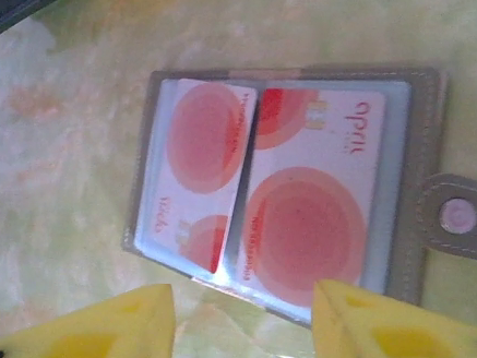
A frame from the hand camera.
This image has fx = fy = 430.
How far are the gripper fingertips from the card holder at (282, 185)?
8.6 centimetres
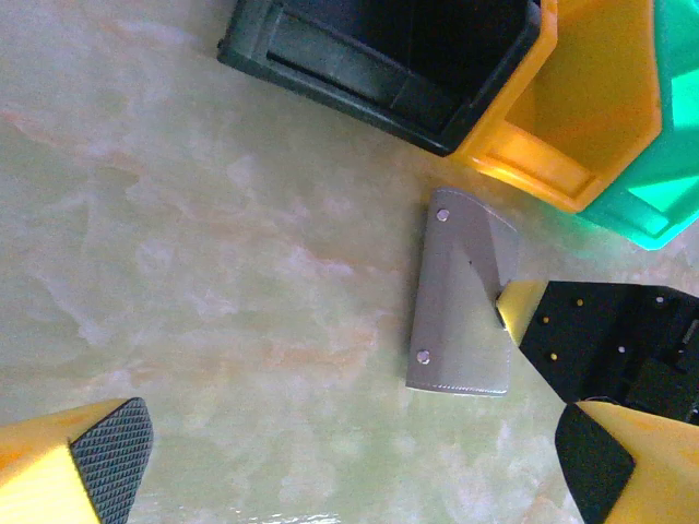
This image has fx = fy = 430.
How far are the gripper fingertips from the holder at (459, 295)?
14.5 centimetres
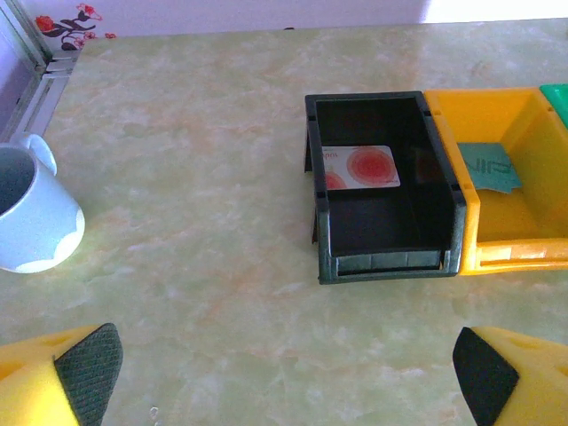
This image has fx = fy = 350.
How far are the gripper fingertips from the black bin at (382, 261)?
21.4 centimetres
